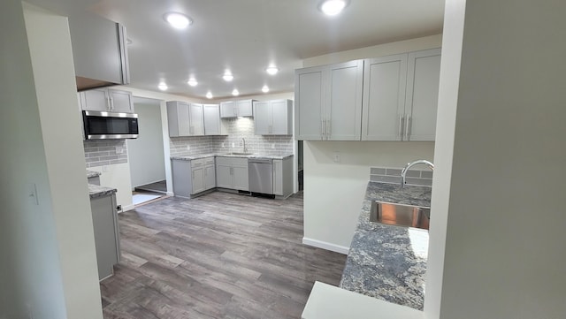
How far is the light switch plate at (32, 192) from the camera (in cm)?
131.4
